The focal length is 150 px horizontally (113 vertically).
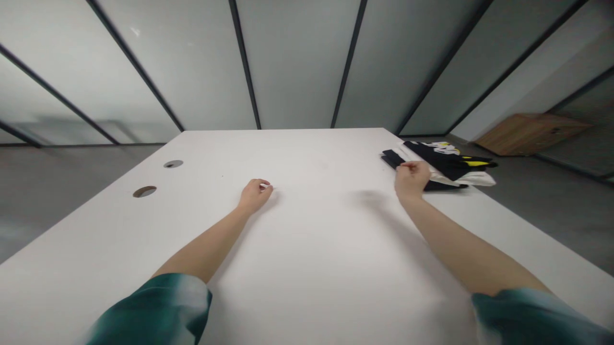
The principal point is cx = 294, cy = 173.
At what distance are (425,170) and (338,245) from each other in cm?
30.1

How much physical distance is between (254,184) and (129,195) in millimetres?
419

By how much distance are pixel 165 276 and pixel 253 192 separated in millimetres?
237

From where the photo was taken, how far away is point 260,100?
175.7cm

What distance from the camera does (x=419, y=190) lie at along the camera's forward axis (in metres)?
0.339

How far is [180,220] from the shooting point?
1.377ft

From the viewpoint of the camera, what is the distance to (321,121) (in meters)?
1.972

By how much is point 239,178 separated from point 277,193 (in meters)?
0.173

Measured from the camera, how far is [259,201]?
388 millimetres

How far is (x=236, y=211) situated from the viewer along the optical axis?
35.2 centimetres

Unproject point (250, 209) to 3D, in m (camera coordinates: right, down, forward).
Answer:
(-0.107, 0.118, 0.366)

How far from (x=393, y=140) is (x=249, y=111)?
5.532 ft

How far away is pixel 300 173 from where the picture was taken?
0.526m

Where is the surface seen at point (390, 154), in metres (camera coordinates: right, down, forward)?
(0.406, -0.103, 0.624)

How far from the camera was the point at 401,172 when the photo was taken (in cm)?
35.6

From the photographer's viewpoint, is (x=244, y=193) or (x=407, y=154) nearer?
(x=244, y=193)

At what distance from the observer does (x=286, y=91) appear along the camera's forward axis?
1.655 metres

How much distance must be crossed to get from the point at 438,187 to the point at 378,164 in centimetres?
20.7

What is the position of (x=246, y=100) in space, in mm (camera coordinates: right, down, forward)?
(-555, -1134, 1736)
